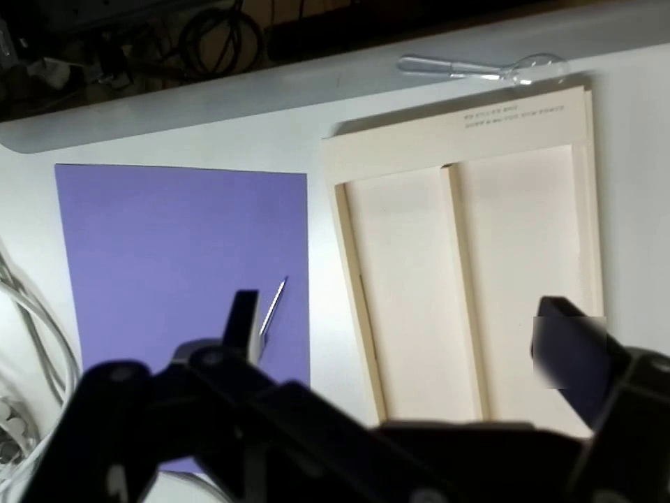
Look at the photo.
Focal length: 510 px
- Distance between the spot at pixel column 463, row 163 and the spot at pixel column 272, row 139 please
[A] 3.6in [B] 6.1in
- B
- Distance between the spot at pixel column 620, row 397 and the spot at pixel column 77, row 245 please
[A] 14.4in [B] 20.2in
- B
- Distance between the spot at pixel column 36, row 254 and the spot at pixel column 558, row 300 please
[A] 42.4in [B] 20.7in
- B
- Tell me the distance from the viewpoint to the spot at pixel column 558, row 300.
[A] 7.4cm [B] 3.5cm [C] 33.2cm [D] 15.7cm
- D
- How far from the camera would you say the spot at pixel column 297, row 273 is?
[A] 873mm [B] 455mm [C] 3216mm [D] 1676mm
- B
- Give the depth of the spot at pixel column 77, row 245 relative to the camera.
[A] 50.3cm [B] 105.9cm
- A
